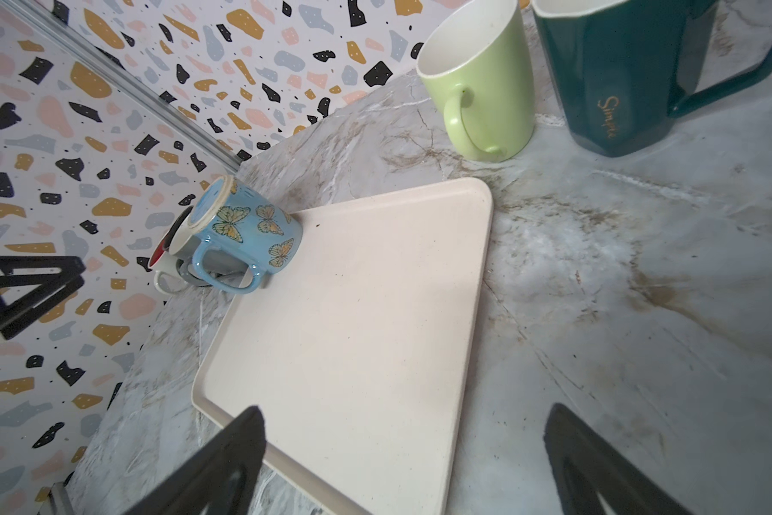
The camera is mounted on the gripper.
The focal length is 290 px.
how much sideways and how much vertical for the gripper to target the handle located at (744, 81)
A: left by 166 millimetres and up by 96 millimetres
B: right by 166 millimetres and down by 96 millimetres
C: left by 166 millimetres and down by 96 millimetres
D: right by 166 millimetres and up by 96 millimetres
D
how far do I still have to push forward to be even with the handle located at (744, 81)
A: 52 millimetres
B: 102 millimetres
B
How far in front of the end effector tip, along its axis, is the dark teal mug located at (624, 50)?
A: 71 millimetres
B: 28 millimetres
C: 45 millimetres
D: 112 millimetres
D
From the camera's perspective on the wrist, up or down to point at the dark teal mug located at (624, 50)?
A: up
B: down
A
How far are you from the blue butterfly mug located at (238, 226)? Measure from the fingertips.
A: 237 millimetres
B: 342 millimetres
B
How much lateral travel brings the tool tip in line with the dark teal mug located at (624, 50)?
A: right by 109 millimetres
B: left by 109 millimetres
A
